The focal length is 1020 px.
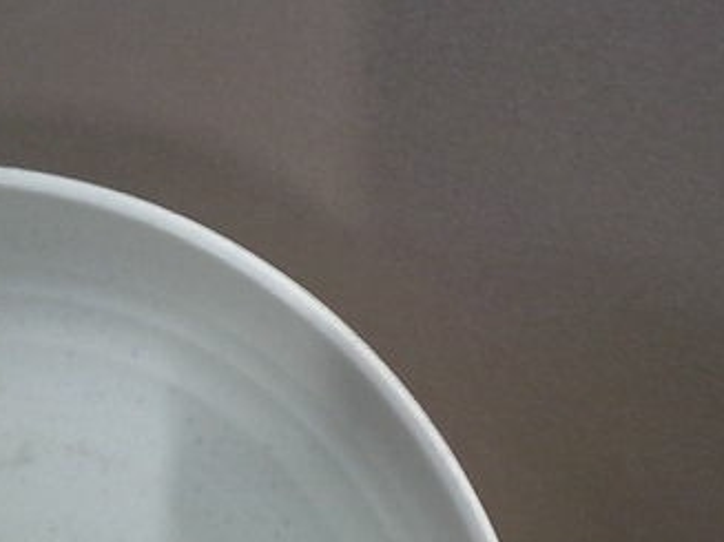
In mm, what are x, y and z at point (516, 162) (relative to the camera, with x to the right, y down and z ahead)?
(25, -18, 165)

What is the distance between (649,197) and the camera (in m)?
0.161

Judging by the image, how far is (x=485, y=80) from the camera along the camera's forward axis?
0.546ft

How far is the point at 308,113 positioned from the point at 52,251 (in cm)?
4.6

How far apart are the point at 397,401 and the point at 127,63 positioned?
76mm

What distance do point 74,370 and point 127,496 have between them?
0.88 inches

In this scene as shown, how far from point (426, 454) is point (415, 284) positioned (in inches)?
1.21

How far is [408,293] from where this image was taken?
0.555 feet

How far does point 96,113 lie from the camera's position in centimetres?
18.0

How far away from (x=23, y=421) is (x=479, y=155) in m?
0.086

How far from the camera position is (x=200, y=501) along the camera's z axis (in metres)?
0.168

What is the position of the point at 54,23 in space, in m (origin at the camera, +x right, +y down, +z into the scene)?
(-0.053, -0.043, 0.181)

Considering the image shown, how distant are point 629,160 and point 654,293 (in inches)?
0.86

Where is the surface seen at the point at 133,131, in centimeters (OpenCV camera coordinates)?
(-3.9, -2.4, 17.9)

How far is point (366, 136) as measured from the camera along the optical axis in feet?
0.559

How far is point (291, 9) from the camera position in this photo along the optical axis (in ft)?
0.567

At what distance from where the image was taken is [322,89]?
0.172 metres

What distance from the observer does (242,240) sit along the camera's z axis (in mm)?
175
